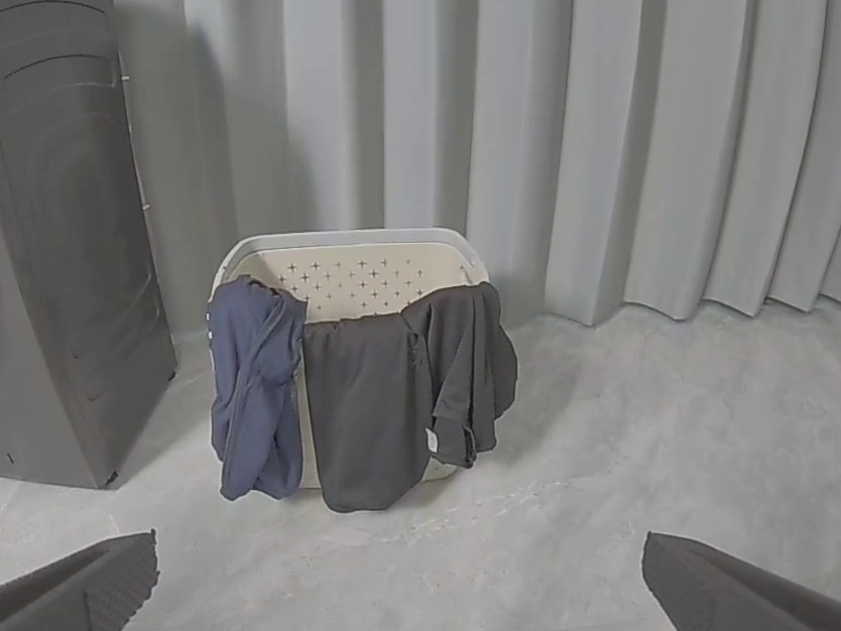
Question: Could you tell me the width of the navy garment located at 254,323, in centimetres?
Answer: approx. 10.0 cm

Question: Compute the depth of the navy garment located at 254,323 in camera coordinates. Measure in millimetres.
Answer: approx. 630 mm

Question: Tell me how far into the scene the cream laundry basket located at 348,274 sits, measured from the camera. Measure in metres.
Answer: approx. 0.915 m

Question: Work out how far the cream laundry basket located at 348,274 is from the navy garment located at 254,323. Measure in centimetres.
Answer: approx. 30.6 cm

